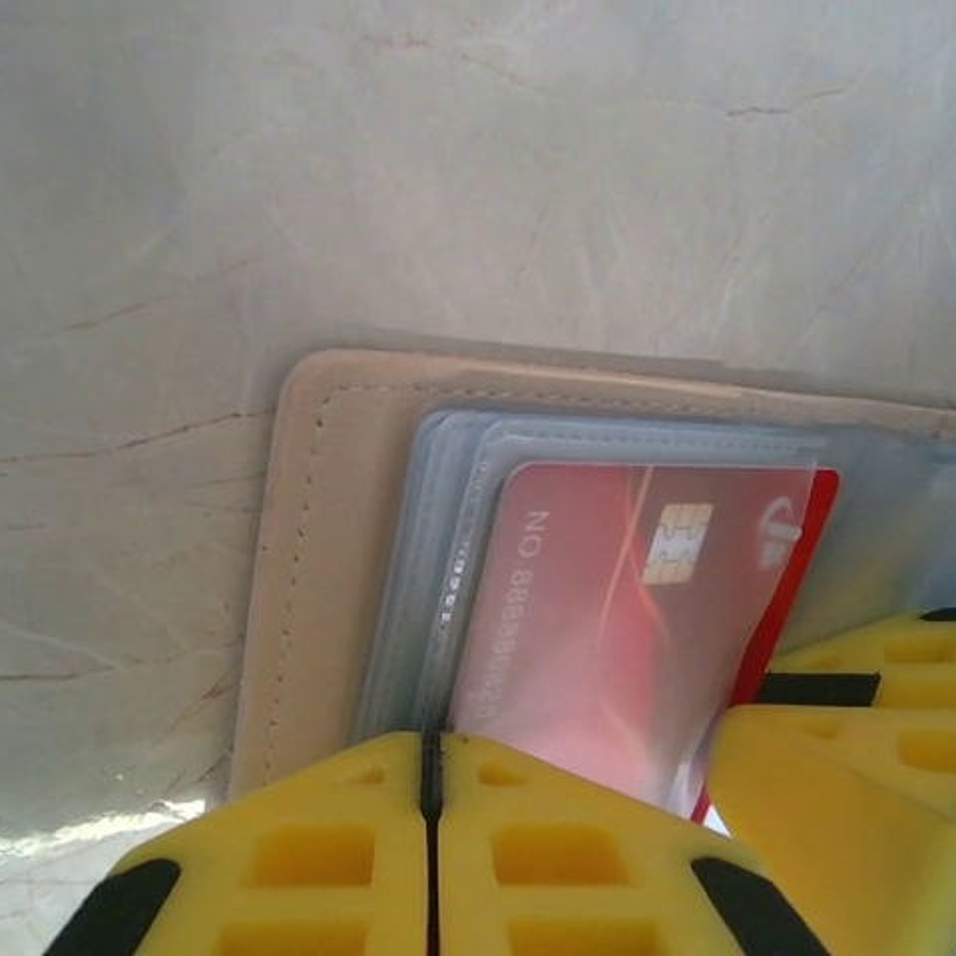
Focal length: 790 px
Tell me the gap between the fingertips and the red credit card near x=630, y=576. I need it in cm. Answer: 3.4
